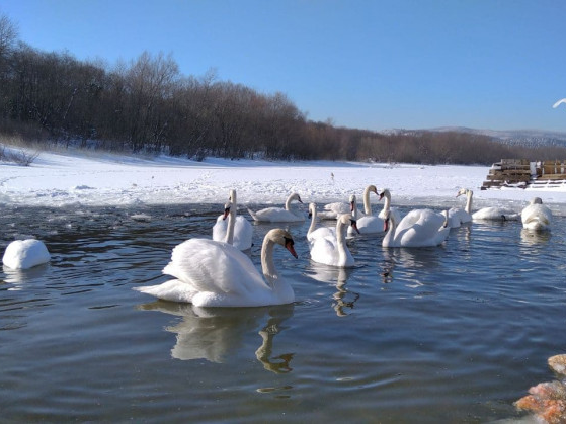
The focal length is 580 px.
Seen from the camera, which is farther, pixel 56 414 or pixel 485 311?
pixel 485 311

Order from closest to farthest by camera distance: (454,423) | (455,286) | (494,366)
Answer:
1. (454,423)
2. (494,366)
3. (455,286)

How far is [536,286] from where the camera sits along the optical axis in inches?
262

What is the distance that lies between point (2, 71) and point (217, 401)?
45.3 metres

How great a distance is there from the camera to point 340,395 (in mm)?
3690

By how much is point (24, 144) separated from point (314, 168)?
1855 cm

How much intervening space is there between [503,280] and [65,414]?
5.28m

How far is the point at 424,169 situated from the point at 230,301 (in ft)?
141

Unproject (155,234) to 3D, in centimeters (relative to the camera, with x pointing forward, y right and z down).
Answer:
(1016, -218, 38)

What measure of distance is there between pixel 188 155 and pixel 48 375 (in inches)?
1753

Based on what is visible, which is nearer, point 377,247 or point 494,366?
point 494,366

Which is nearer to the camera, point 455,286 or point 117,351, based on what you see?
point 117,351

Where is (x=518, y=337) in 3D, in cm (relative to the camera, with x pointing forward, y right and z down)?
(483, 199, 106)

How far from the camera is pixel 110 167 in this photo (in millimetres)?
28533

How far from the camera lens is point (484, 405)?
3569 millimetres

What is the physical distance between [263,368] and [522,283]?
13.0ft

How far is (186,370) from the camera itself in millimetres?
4153

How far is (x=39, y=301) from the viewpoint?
588 centimetres

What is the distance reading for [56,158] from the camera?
29319 millimetres

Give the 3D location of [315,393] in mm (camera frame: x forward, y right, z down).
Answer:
(3746, 209, 1163)

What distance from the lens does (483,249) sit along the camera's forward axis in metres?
9.31

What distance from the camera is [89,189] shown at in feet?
59.3

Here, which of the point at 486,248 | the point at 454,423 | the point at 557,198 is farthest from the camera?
the point at 557,198
